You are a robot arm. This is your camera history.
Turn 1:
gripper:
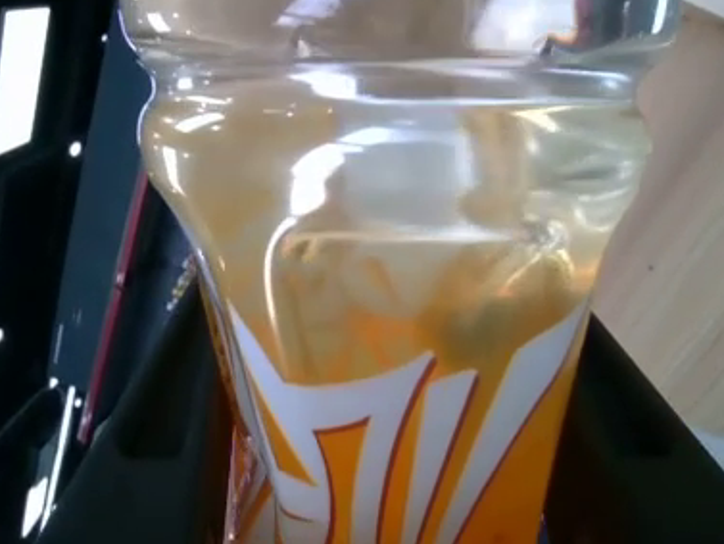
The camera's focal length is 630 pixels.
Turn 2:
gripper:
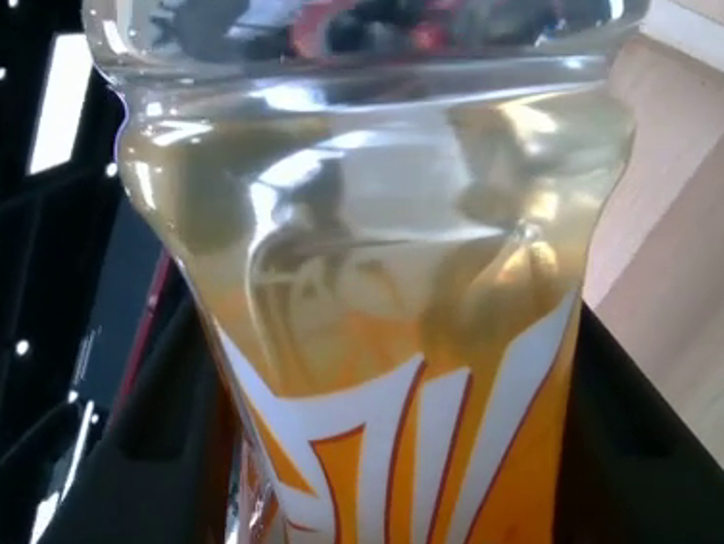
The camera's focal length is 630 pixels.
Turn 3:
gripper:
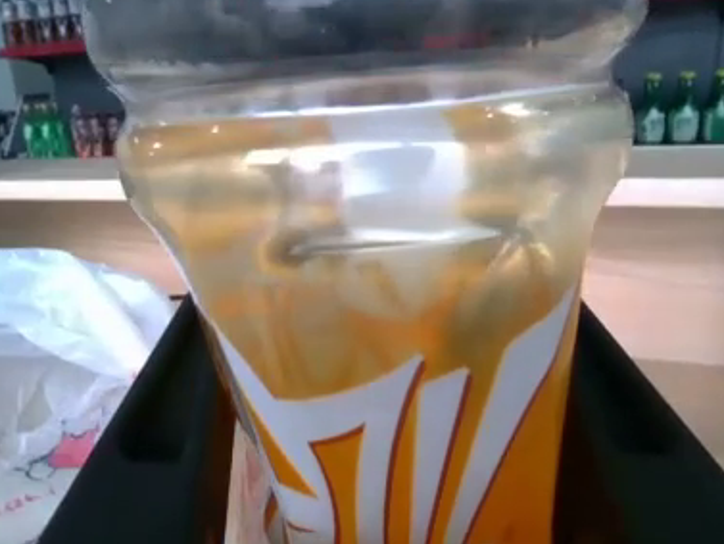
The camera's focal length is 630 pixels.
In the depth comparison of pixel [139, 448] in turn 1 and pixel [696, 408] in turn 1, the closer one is pixel [139, 448] in turn 1.
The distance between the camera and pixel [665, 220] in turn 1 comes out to 31.5 centimeters.
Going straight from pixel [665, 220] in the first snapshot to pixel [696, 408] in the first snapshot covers 11.1 centimeters.
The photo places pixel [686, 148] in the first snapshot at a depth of 32.1 centimeters.
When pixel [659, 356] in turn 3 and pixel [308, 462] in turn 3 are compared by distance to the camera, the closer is pixel [308, 462] in turn 3.
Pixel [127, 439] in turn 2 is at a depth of 8.1 centimeters.
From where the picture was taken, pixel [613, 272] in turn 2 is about 47.5 centimeters away.
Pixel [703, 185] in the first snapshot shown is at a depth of 29.3 centimeters.
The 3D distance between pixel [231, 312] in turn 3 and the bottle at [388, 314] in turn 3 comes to 2.0 centimeters.
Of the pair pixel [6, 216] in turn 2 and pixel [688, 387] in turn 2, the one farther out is pixel [6, 216] in turn 2.
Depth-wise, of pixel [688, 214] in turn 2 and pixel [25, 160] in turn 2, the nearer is pixel [688, 214] in turn 2.
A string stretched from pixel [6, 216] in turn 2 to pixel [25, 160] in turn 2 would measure 29.3 centimeters.
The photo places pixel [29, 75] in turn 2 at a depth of 281.7 centimeters.
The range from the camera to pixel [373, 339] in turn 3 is 7.6 centimeters.
